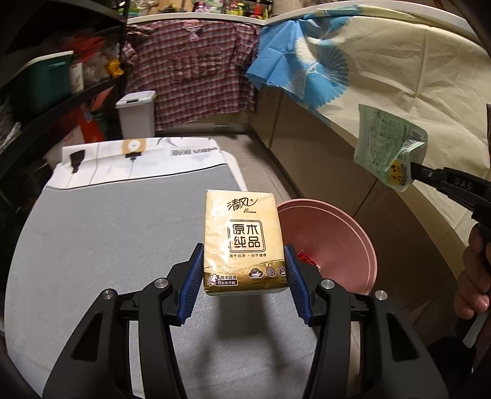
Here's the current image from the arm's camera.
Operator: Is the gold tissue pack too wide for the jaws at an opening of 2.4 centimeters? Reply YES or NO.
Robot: YES
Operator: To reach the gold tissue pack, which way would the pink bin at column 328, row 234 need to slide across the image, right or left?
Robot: left
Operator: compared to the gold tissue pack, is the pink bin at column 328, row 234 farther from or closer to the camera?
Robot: farther
